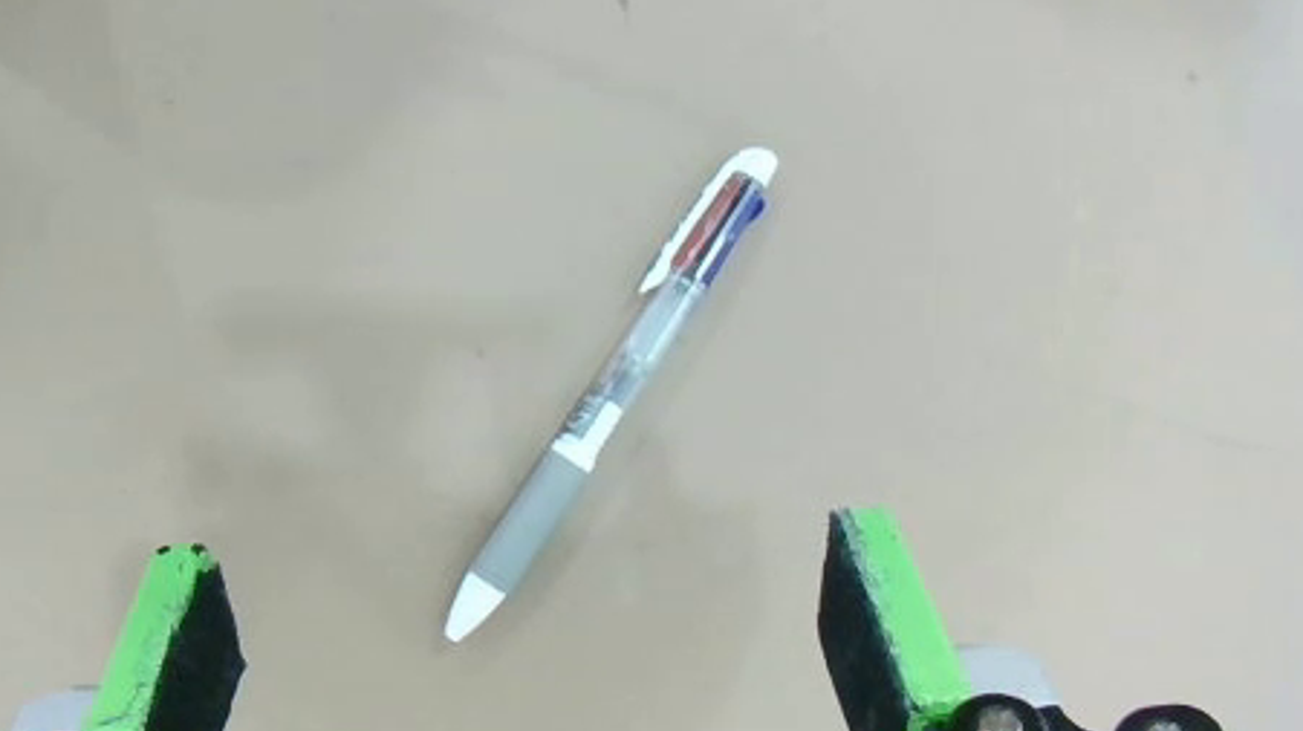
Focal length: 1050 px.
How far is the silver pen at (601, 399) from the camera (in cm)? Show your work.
Actual span ≈ 14.2 cm
Endpoints: (448, 639), (764, 148)
Span in the image = √((764 - 448)² + (639 - 148)²) = 584 px
Depth = focal length × actual span / span in the image = 1050 × 14.2 / 584 = 25.5 cm
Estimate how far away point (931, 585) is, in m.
0.258
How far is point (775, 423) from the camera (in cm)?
25.6
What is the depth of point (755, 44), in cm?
26.5
